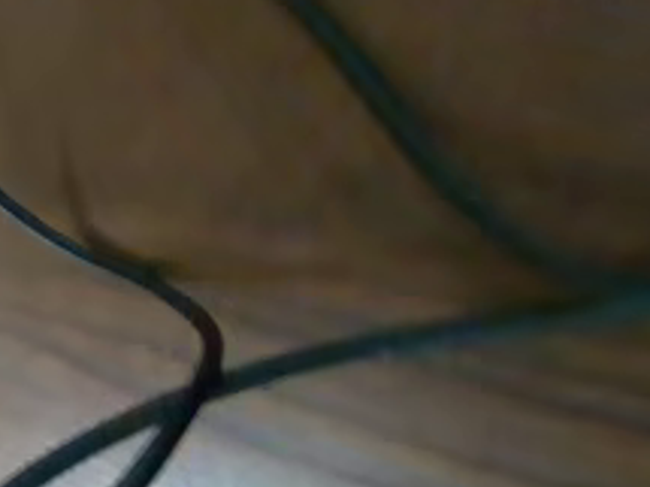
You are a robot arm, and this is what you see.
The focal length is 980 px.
In this image, which is closer: the point at <612, 16> or the point at <237, 25>? -> The point at <612, 16>.
In this image, which is closer: the point at <473, 437> or the point at <231, 43>? -> The point at <473, 437>.
In this image, which is closer: the point at <270, 288> or the point at <530, 367>? -> The point at <530, 367>.
camera to the point at <536, 58> distance pls -> Around 14 cm.
how far between the point at <612, 16> and the point at <231, 43> -> Around 7 cm.
What is the direct line distance between the point at <237, 25> and the point at <473, 437>? -> Around 8 cm.
